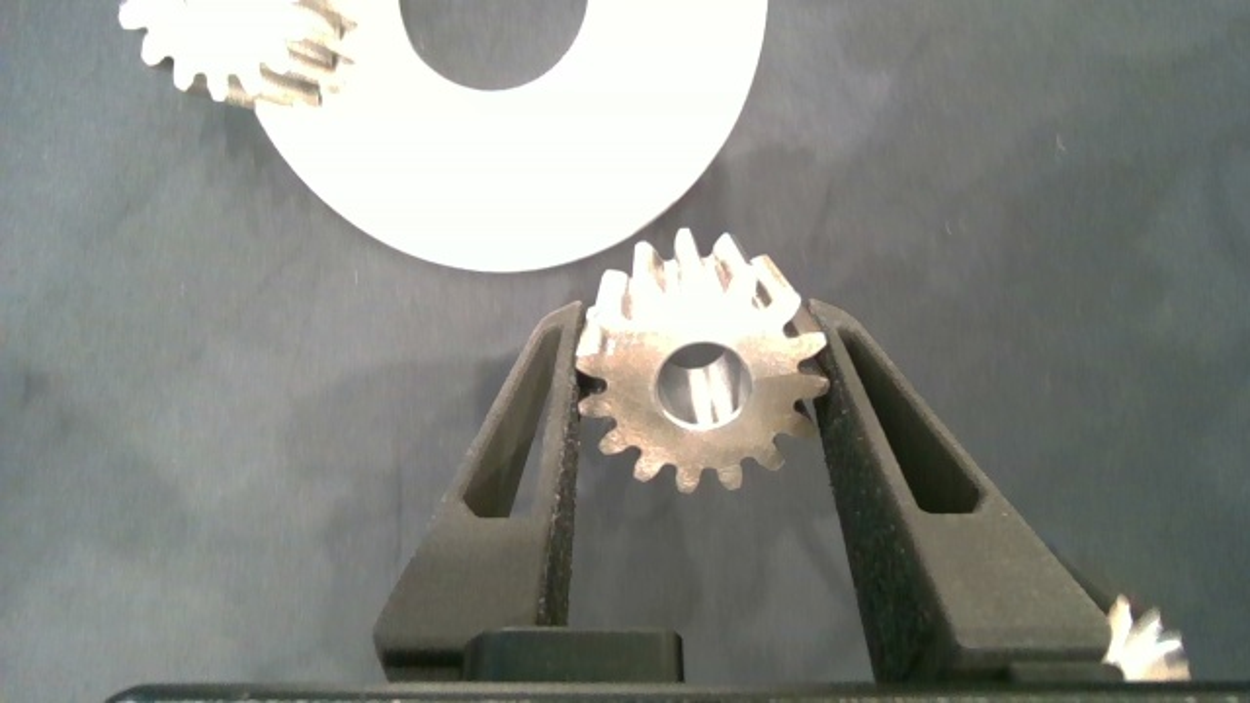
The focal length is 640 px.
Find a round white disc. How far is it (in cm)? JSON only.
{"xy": [497, 178], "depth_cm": 16.8}
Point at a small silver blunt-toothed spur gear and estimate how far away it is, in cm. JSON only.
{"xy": [731, 401], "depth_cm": 10.9}
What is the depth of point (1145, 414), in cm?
18.5
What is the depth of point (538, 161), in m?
0.17
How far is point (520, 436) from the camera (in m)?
0.09
